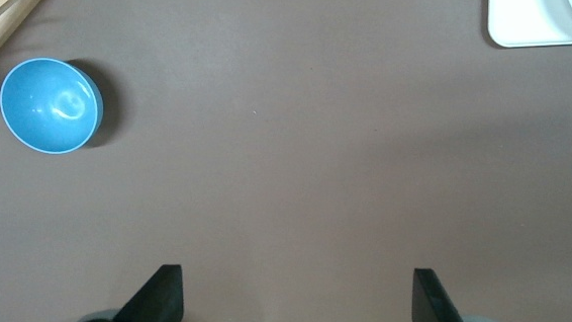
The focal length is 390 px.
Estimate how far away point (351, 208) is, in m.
0.639
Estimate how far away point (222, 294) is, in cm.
66.1
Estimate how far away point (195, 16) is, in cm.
57.7
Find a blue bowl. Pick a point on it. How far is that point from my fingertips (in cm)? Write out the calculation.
Where the fingertips would meet: at (298, 289), depth ~ 16.4 cm
Blue bowl: at (52, 103), depth ~ 57.9 cm
Ahead = object depth - fingertip depth = 57.9 - 16.4 = 41.5 cm
Right of the fingertips ~ -39.5 cm
Down from the fingertips ~ -11.8 cm
Straight-line distance = sqrt(ahead**2 + right**2 + down**2) = sqrt(41.5**2 + (-39.5)**2 + (-11.8)**2) = 58.5 cm
